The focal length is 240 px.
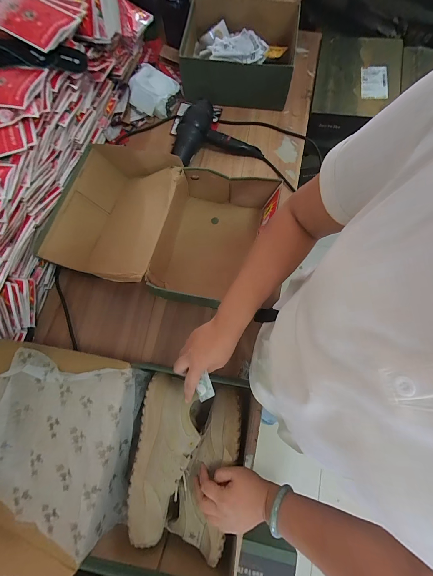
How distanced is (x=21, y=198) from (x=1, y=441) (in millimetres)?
479

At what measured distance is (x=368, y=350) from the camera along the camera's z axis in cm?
17.8

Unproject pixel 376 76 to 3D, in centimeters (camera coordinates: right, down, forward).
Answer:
(50.2, -66.5, 76.6)

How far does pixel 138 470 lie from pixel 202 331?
0.949 ft

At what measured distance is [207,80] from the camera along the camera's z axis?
723 mm

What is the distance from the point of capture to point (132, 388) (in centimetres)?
47.4

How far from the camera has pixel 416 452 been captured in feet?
0.490

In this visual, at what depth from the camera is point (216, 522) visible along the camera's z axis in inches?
15.50

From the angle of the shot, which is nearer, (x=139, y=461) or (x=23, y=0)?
(x=139, y=461)

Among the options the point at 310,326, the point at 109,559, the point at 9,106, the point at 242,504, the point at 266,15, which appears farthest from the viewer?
the point at 266,15

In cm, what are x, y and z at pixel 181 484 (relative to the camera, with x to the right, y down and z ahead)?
(-6.7, 37.5, 46.5)

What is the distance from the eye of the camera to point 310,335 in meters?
0.231

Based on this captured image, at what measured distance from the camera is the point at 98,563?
405mm

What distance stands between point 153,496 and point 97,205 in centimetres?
68.5

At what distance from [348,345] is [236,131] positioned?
2.568 feet

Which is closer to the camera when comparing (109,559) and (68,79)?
(109,559)

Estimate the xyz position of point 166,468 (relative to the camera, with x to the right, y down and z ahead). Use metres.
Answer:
(-0.092, 0.331, 0.447)

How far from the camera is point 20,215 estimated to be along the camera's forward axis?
528 millimetres

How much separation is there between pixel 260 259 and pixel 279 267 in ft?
0.102

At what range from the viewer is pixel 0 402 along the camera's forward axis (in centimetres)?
48.0

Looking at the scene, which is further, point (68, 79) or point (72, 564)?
point (68, 79)

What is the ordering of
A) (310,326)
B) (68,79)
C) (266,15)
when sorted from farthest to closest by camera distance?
(266,15), (68,79), (310,326)

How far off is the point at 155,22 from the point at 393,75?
31.43 inches
